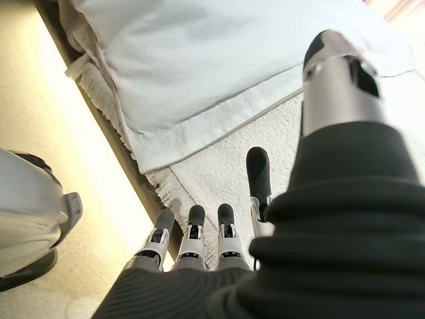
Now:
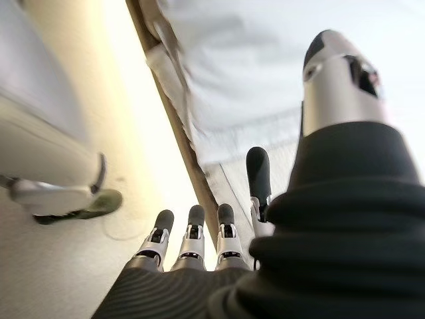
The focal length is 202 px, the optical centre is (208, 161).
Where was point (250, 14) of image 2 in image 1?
out of view
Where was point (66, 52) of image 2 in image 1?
out of view
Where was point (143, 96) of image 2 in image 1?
[73, 119]
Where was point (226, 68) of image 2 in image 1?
[154, 48]
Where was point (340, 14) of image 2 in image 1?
out of view
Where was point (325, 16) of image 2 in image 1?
out of view
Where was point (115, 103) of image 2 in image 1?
[36, 130]
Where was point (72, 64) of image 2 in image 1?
out of view
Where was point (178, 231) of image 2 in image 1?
hidden
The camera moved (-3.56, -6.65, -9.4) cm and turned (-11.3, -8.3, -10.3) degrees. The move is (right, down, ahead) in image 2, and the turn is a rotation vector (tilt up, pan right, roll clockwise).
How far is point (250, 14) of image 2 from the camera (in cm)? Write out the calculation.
Match in image 1: out of view, so can't triangulate
Depth by eye: about 33.6 cm
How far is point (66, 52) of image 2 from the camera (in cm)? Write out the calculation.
Match in image 1: out of view, so can't triangulate
Depth by eye: about 58.8 cm
